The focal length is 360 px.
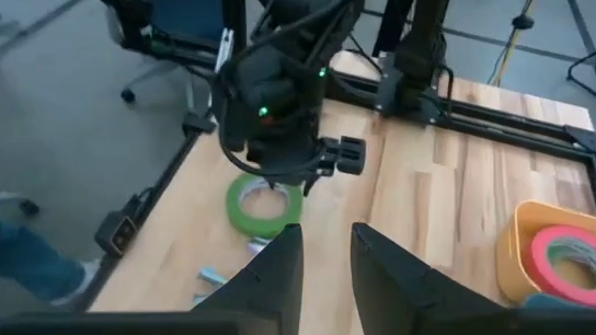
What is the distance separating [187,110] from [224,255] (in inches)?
59.75

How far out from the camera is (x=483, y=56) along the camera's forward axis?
2491 mm

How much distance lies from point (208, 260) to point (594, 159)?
2.415 feet

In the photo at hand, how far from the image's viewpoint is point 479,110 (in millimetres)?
740

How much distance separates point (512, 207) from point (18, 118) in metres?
2.173

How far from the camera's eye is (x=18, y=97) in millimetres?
1882

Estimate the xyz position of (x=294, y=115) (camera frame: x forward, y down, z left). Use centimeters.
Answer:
(37.5, -5.4, 0.4)

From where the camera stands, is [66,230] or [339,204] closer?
[339,204]

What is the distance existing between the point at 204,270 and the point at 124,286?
115 mm

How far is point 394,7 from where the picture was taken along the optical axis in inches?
41.68

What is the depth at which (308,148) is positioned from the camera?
39.6cm

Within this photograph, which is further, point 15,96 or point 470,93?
point 15,96

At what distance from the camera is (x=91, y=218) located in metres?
1.461

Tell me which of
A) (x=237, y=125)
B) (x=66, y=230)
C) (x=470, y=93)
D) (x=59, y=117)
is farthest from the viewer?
(x=59, y=117)

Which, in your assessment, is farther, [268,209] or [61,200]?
[61,200]

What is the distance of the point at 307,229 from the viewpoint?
1.830 feet

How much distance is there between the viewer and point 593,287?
51.6 cm

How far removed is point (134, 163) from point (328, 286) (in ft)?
4.661

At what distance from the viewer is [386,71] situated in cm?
78.6

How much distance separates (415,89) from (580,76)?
245.3 cm

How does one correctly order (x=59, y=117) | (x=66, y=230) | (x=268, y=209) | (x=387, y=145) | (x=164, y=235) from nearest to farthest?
(x=164, y=235)
(x=268, y=209)
(x=387, y=145)
(x=66, y=230)
(x=59, y=117)

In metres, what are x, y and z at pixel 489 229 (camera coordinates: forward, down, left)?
(0.582, 0.102, -0.315)

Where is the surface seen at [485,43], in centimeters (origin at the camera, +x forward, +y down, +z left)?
(260.7, -90.6, -137.1)
